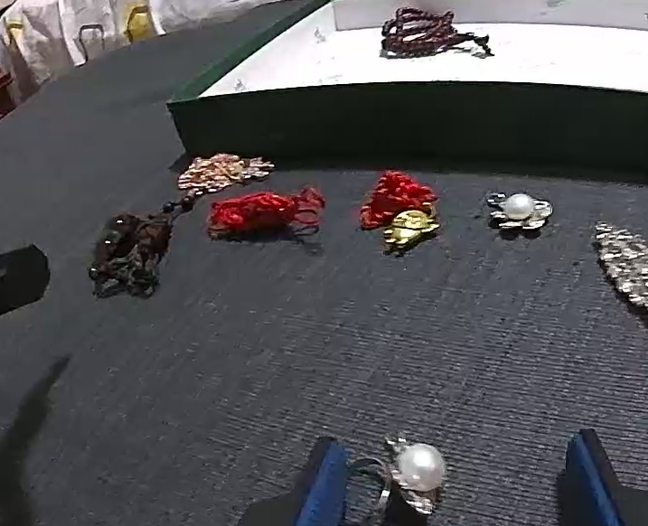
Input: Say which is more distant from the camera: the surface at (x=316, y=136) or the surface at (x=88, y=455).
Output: the surface at (x=316, y=136)
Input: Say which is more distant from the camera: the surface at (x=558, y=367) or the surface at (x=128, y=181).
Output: the surface at (x=128, y=181)
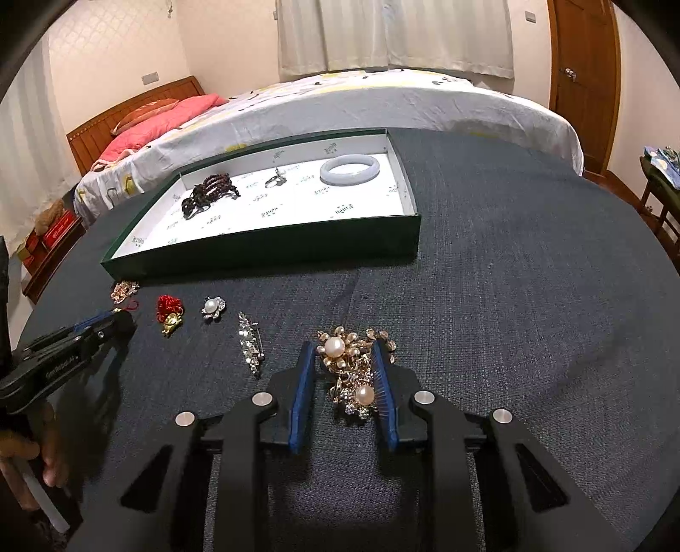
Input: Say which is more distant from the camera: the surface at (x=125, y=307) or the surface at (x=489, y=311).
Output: the surface at (x=125, y=307)
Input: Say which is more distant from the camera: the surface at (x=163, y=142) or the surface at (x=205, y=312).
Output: the surface at (x=163, y=142)
